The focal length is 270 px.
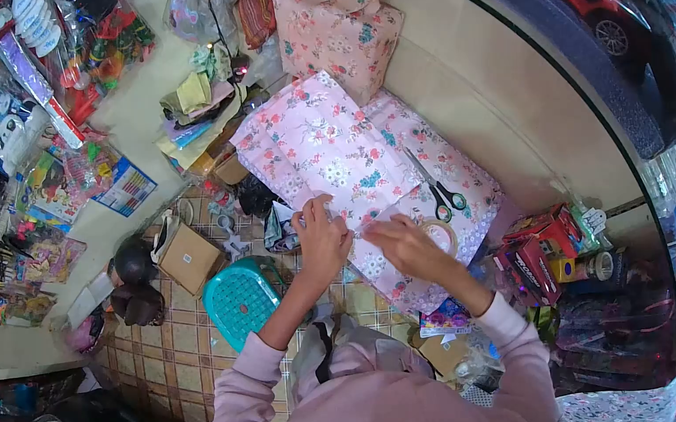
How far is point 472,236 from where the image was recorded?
49.0 centimetres

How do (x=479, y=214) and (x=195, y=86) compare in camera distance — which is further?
(x=195, y=86)

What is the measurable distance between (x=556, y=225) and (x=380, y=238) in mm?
308

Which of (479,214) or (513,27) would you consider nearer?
(513,27)

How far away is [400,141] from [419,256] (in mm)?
251

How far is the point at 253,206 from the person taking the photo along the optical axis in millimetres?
1204

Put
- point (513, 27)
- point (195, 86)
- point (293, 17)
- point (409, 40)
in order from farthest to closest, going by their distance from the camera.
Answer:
point (195, 86), point (409, 40), point (293, 17), point (513, 27)

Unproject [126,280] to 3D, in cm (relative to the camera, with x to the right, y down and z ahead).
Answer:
(-120.8, 39.3, 115.7)

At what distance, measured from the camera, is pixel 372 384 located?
287 millimetres

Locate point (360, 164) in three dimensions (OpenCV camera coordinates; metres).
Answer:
(0.039, -0.082, 0.472)

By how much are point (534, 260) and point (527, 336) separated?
13.5cm

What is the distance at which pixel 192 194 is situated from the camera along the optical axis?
150.1 cm

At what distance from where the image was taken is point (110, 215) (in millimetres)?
999

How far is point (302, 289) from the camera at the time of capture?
15.37 inches

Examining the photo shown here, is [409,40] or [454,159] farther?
[454,159]

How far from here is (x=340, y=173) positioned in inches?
18.56

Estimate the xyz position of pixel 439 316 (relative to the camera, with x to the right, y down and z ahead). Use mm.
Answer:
(326, 336, 778)

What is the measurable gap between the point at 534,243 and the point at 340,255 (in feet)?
1.17

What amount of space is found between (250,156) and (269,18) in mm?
289

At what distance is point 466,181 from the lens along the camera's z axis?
1.678 ft

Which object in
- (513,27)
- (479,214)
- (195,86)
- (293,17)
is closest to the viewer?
(513,27)

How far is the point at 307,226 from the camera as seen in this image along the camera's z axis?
1.374ft

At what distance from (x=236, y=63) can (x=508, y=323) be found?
3.694 feet
